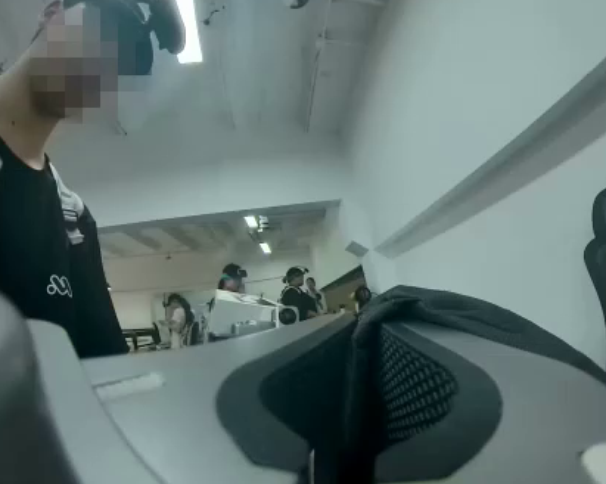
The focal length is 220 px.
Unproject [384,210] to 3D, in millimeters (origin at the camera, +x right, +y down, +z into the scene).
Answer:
(701, -273, 1845)

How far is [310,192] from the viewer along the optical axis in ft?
8.390

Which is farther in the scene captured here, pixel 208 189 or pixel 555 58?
pixel 208 189

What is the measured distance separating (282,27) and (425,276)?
96.09 inches

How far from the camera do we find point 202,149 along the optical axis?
266.0 cm

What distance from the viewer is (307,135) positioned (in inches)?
106.84

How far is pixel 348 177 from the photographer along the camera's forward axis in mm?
2603

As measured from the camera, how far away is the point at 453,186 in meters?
0.954

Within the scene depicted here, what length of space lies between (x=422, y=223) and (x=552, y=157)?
3.527ft

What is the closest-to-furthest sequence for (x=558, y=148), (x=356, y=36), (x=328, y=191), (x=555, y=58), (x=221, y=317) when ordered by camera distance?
(x=221, y=317) < (x=555, y=58) < (x=558, y=148) < (x=356, y=36) < (x=328, y=191)

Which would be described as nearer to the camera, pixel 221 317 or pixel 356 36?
pixel 221 317

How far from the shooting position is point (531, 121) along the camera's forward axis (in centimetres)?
44.2

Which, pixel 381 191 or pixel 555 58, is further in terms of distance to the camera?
pixel 381 191

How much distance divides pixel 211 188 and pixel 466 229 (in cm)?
256.7

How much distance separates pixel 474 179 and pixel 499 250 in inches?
16.05

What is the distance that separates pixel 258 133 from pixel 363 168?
4.827ft

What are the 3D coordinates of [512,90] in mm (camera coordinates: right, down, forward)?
(758, -570, 474)

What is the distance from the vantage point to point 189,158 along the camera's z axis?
2.629 meters

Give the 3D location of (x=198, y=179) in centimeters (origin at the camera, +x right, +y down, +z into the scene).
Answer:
(-125.3, -69.4, 258.7)

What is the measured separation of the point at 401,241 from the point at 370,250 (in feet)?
1.519

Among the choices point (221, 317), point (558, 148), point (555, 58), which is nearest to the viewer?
point (221, 317)

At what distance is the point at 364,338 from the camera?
10.2 centimetres

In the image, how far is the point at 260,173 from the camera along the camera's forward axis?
2.611 m
